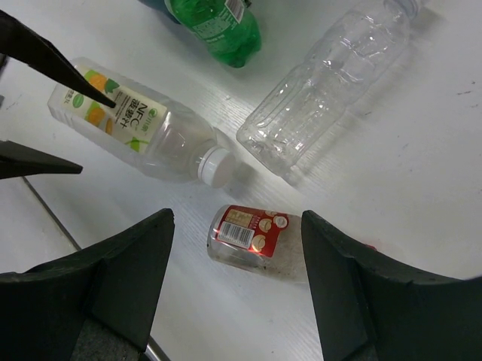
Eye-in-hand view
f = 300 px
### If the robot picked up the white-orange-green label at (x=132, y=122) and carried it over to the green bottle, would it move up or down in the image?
up

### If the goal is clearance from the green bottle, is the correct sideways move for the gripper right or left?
right

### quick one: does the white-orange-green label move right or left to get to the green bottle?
right

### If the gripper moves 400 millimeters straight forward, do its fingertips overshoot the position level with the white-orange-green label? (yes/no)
yes

